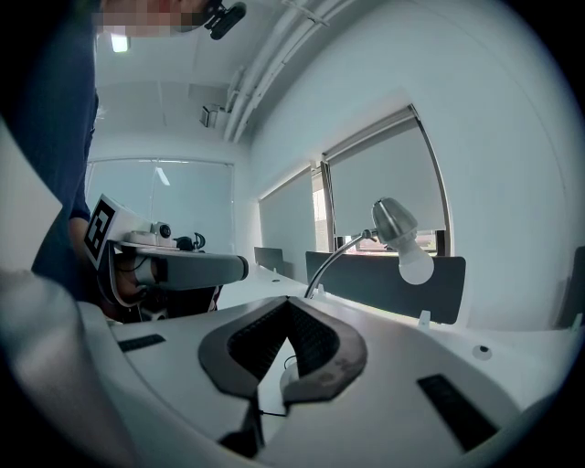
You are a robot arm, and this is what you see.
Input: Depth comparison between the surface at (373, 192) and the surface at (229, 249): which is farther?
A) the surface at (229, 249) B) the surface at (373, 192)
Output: A
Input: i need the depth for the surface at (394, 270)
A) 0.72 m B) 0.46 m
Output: B
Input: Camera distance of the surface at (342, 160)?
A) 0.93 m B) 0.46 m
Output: A
